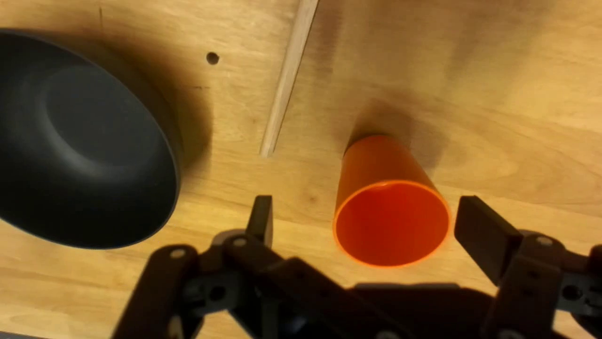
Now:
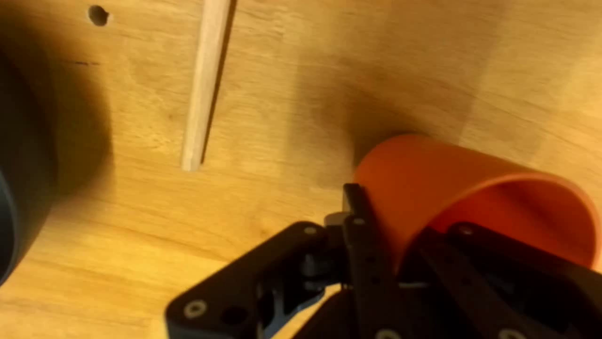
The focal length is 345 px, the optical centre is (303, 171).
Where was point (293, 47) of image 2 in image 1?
[339, 76]
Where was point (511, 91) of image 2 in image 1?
[481, 103]
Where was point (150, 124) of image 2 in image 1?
[239, 126]
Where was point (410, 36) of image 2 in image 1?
[415, 69]
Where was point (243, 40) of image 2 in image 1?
[306, 73]
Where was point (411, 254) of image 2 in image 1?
on the gripper
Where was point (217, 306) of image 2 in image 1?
on the gripper
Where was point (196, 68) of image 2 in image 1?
[275, 91]
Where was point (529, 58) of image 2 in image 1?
[493, 82]
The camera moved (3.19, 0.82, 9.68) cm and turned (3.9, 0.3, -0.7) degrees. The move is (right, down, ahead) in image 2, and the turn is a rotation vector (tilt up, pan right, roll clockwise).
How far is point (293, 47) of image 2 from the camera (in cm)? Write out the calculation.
In image 1: (339, 76)
Lens distortion: small
Without the rotation = (339, 76) rotated by (-3.9, -0.3, 0.7) degrees = (338, 101)
Parallax in y = 101 - 47 = 54 px
Pixels from centre = 101 - 171 = -70 px
Depth = (focal length * move down - pixels from centre * move ahead) / parallax = (345 * 0.82 - (-70) * 9.68) / 54 = (282.9 - (-677.6)) / 54 = 960.5 / 54 = 17.8 cm
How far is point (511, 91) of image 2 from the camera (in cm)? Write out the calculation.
In image 1: (481, 103)
Lens distortion: small
Without the rotation = (481, 103) rotated by (-3.9, -0.3, 0.7) degrees = (477, 129)
Parallax in y = 129 - 91 = 38 px
Pixels from centre = 129 - 171 = -42 px
Depth = (focal length * move down - pixels from centre * move ahead) / parallax = (345 * 0.82 - (-42) * 9.68) / 38 = (282.9 - (-406.56)) / 38 = 689.46 / 38 = 18.1 cm
